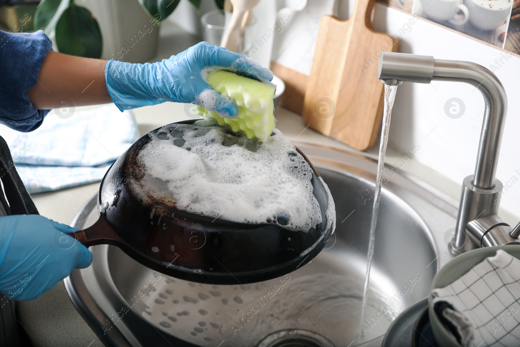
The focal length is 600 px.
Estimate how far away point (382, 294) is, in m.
0.80
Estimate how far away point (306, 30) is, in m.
0.98
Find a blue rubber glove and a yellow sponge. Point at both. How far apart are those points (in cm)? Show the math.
Blue rubber glove: pixel (178, 79), depth: about 67.7 cm
Yellow sponge: pixel (246, 103), depth: about 61.6 cm
Gap in the image plane: about 8.5 cm
Depth gap = 67.7 - 61.6 = 6.1 cm
Straight-line distance = sqrt(gap in the image plane^2 + depth gap^2) = sqrt(8.5^2 + 6.1^2) = 10.5 cm
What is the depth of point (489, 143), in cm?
63.4
